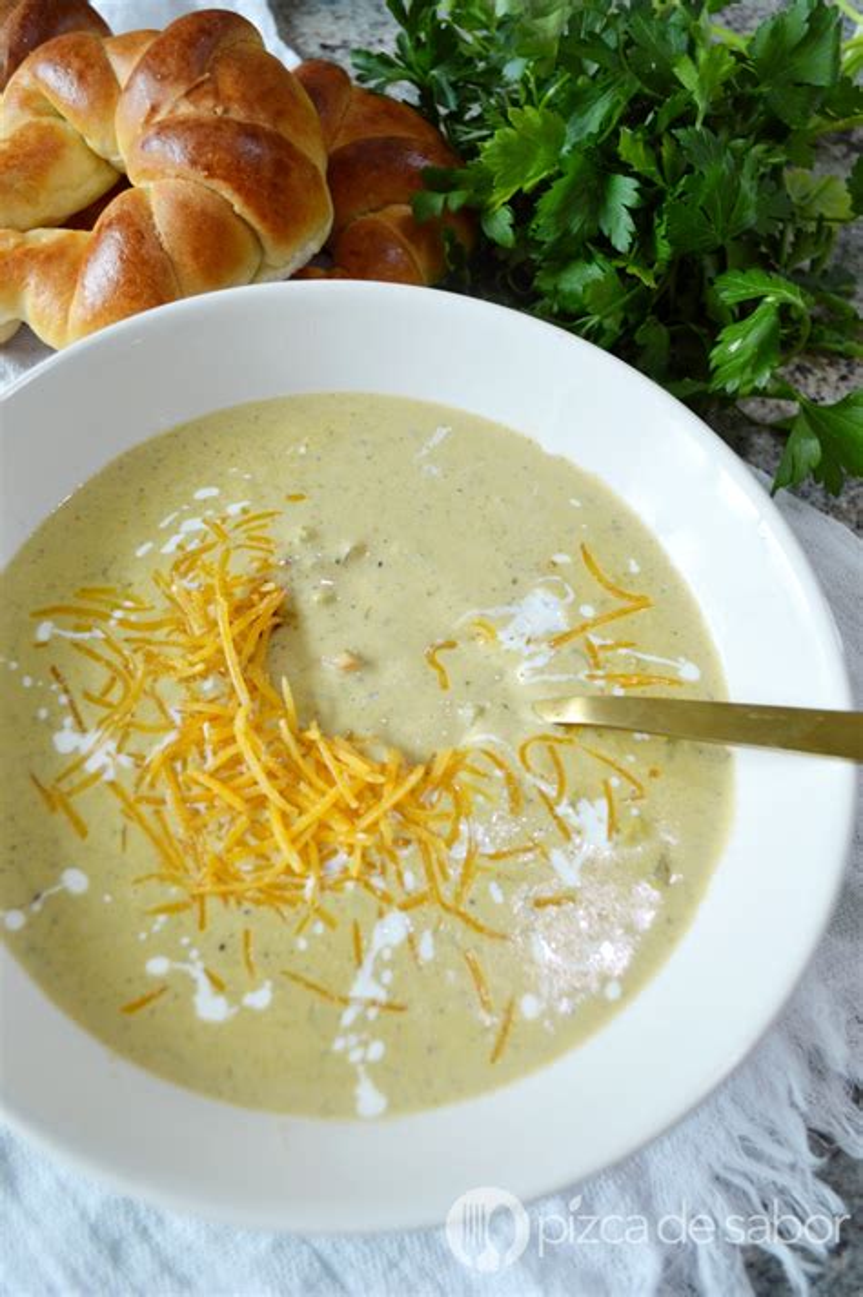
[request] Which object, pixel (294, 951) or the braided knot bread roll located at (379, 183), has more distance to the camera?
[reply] The braided knot bread roll located at (379, 183)
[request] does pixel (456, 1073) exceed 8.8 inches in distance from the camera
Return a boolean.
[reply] True
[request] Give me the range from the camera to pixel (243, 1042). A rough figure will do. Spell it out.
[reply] Sixteen inches
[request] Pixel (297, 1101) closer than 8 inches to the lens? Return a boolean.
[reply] False
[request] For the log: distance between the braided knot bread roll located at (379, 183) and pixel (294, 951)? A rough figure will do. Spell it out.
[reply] Nine inches
